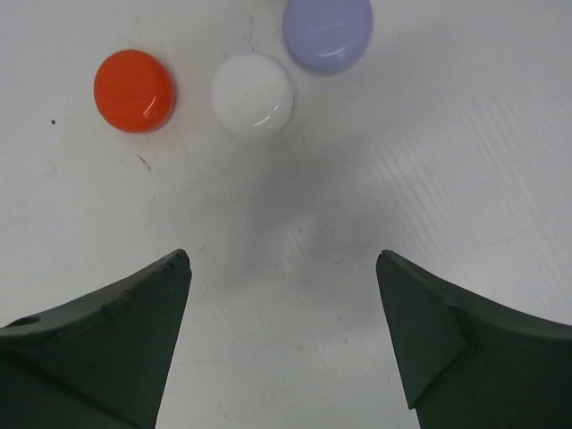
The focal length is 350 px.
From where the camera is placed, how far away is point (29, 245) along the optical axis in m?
0.252

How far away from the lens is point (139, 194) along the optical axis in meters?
0.232

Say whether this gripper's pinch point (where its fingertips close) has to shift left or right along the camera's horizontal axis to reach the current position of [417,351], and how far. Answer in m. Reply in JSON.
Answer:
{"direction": "right", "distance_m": 0.042}

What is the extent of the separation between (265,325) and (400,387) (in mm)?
93

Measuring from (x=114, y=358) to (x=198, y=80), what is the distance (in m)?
0.179

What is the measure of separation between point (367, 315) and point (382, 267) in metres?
0.082

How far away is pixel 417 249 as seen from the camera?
0.206 meters

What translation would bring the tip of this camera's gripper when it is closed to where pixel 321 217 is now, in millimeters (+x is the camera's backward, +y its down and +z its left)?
(-64, -17, -22)

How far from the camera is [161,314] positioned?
0.383 ft

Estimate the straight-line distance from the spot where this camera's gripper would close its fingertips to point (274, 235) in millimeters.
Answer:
71

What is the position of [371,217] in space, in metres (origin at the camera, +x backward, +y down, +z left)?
(-0.209, 0.000, -0.050)

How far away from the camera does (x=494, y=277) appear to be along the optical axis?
201 millimetres

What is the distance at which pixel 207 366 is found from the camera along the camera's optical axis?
23.8 centimetres

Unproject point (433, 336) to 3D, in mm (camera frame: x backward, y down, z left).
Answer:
(-96, 33, -41)

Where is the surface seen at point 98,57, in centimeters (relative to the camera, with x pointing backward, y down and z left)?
(-22.6, -10.5, 12.4)

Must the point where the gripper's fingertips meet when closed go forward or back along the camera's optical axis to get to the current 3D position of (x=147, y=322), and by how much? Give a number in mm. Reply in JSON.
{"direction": "back", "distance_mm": 45}

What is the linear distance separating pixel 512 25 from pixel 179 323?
0.734 feet

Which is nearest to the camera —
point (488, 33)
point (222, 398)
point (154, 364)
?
point (154, 364)

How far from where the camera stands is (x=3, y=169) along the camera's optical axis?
24.8cm

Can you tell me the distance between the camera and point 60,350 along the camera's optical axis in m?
0.065

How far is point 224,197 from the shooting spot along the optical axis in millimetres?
223

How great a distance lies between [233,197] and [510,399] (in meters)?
0.180

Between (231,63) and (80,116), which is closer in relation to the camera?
(231,63)

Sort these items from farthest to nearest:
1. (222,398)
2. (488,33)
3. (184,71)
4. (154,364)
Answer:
(222,398)
(184,71)
(488,33)
(154,364)

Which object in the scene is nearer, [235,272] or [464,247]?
[464,247]

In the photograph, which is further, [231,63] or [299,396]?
[299,396]

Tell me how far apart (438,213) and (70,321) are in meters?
0.187
